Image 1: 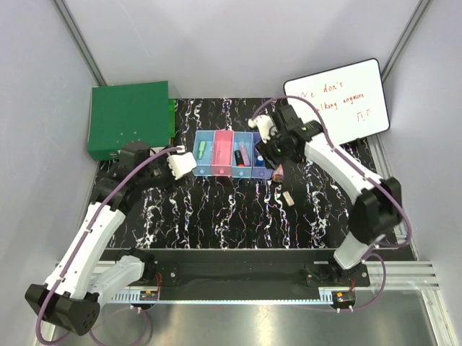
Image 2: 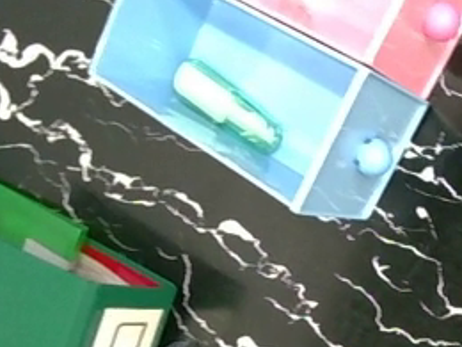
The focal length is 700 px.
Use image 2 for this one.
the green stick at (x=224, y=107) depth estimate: 434 millimeters
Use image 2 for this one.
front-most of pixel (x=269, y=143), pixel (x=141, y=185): pixel (x=269, y=143)
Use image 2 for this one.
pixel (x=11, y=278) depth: 411 millimeters
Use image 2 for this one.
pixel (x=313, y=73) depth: 416 millimeters
